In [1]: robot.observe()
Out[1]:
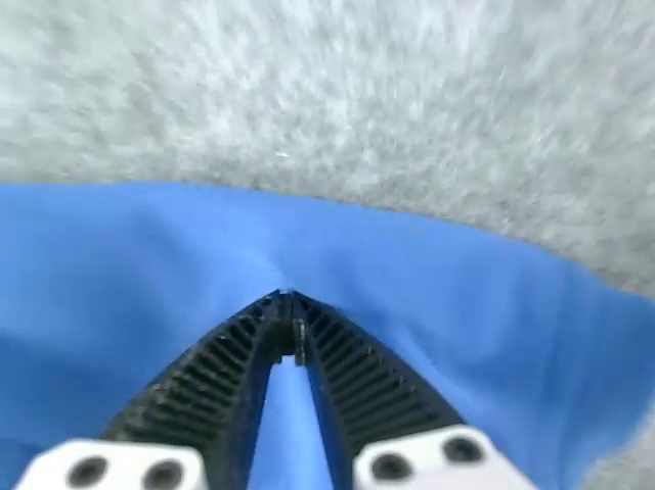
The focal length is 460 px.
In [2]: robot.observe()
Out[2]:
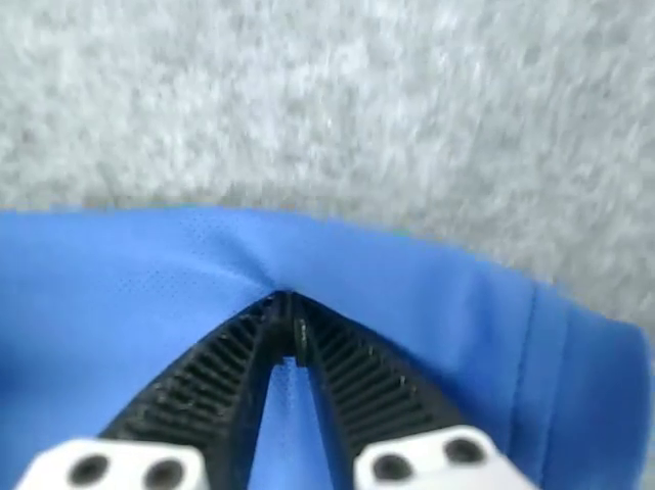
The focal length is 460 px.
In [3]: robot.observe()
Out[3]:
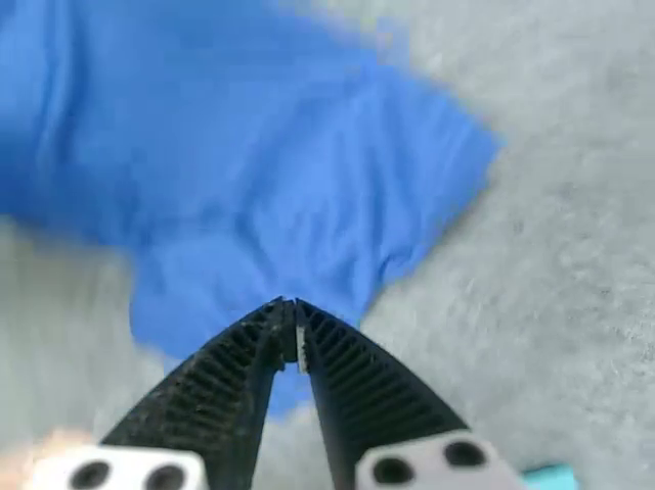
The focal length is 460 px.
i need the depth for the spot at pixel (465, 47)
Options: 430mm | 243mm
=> 243mm
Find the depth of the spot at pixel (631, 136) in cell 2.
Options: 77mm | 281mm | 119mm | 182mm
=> 119mm
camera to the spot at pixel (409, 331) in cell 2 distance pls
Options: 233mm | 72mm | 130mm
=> 130mm
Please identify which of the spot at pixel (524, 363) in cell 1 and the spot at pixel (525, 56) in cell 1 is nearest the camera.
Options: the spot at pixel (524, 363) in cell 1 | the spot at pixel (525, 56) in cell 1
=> the spot at pixel (525, 56) in cell 1
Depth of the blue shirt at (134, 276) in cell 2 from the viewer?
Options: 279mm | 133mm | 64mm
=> 133mm
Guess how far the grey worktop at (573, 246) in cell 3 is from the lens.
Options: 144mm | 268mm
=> 268mm
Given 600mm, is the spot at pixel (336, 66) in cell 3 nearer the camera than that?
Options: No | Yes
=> Yes
